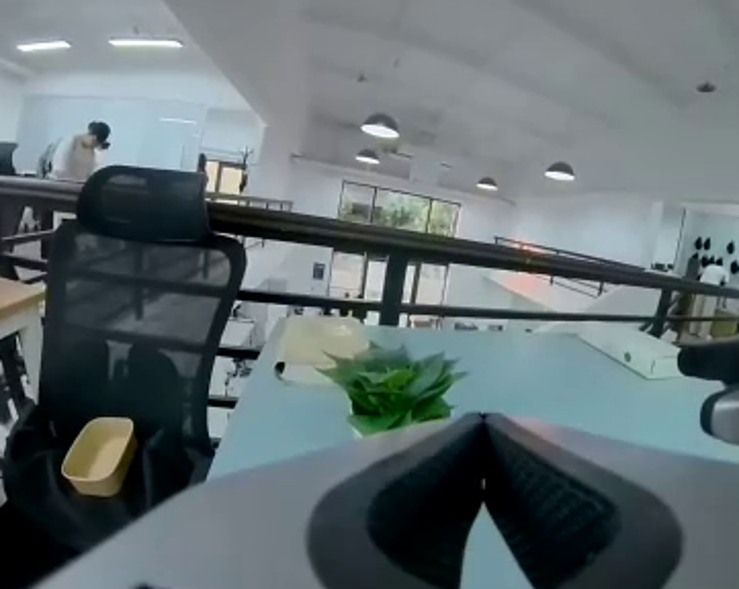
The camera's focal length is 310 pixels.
Between the point at (412, 80) and the point at (385, 115), which is further from where the shot was taken?
Options: the point at (385, 115) | the point at (412, 80)
the point at (412, 80)
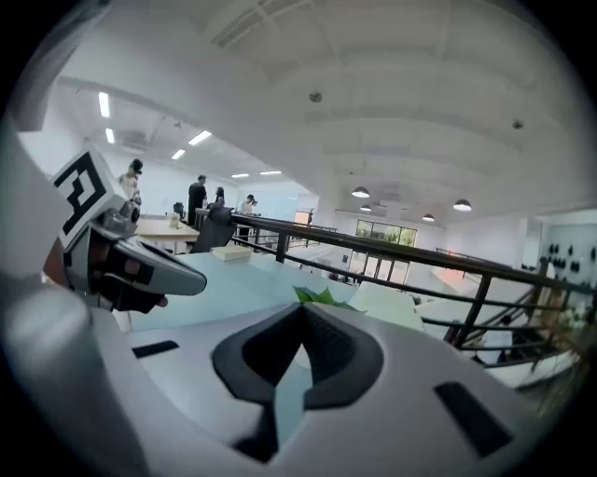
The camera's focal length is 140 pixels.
Between the point at (403, 171) and the point at (229, 112), which is further from where the shot was taken?
Options: the point at (403, 171) | the point at (229, 112)
the point at (403, 171)
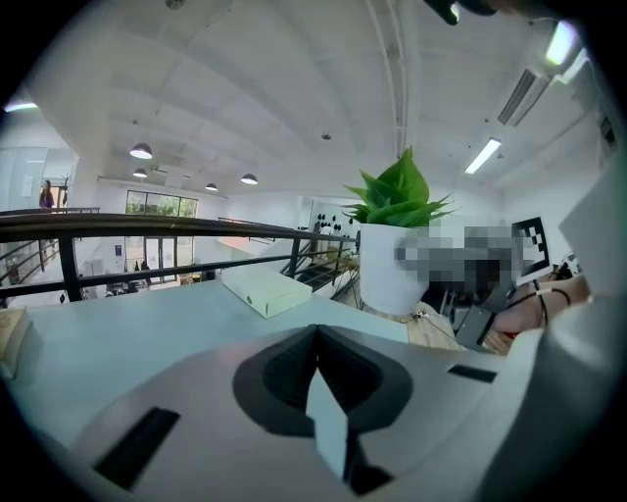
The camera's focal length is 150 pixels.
Between the point at (346, 123) and the point at (238, 144), which is further from where the shot was taken?
Options: the point at (238, 144) | the point at (346, 123)
the point at (238, 144)
